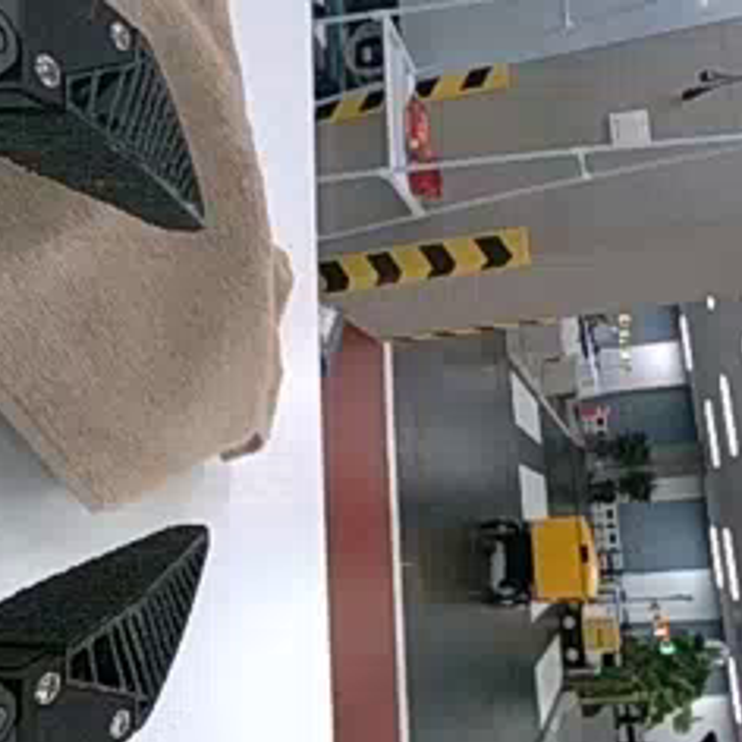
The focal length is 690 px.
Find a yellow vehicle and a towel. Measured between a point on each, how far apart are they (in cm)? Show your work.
Yellow vehicle: at (542, 551), depth ≈ 464.6 cm
Towel: at (102, 315), depth ≈ 23.7 cm
Difference in the image plane ≈ 138.7 cm
Depth difference = 464.6 − 23.7 = 440.9 cm
Distance = √(difference in the image plane² + depth difference²) = √(138.7² + 440.9²) = 462.2 cm
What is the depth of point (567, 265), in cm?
233.3
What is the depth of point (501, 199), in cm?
214.4
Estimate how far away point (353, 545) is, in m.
2.613
